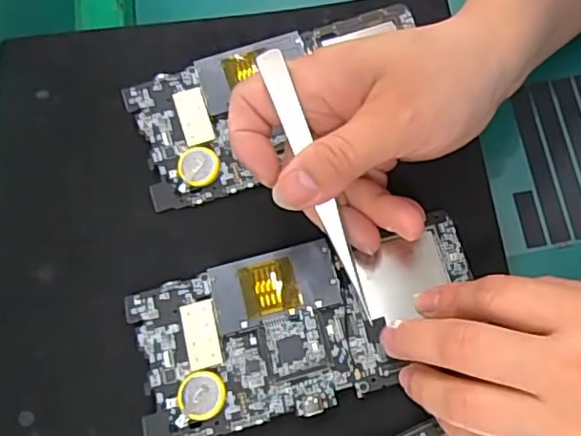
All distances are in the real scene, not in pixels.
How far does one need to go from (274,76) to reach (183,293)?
108 millimetres

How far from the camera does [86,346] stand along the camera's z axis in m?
0.29

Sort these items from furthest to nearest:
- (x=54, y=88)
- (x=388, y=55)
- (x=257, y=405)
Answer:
1. (x=54, y=88)
2. (x=257, y=405)
3. (x=388, y=55)

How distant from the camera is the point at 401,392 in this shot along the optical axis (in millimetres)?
259

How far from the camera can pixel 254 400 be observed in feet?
0.87

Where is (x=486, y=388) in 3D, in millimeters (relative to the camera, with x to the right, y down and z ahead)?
(71, 62, 208)

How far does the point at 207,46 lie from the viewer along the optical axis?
34.2cm

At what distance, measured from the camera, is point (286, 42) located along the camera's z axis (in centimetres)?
31.9

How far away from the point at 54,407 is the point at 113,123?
0.466 feet

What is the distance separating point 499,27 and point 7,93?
25.6 centimetres

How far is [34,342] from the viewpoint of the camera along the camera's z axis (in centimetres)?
29.3

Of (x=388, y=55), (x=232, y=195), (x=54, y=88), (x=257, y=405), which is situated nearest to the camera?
(x=388, y=55)

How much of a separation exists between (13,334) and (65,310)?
2.3 cm

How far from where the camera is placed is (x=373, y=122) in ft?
0.77

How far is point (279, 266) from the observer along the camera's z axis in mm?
282

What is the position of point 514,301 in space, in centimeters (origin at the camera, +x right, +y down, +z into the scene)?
(8.6, 3.2, 21.9)

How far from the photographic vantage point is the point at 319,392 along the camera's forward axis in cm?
26.3

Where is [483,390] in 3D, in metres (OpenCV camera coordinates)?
(0.070, 0.063, 0.208)

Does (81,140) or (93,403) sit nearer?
(93,403)

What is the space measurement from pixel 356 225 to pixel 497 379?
91mm

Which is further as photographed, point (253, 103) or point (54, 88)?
point (54, 88)

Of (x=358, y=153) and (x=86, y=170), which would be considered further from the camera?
(x=86, y=170)
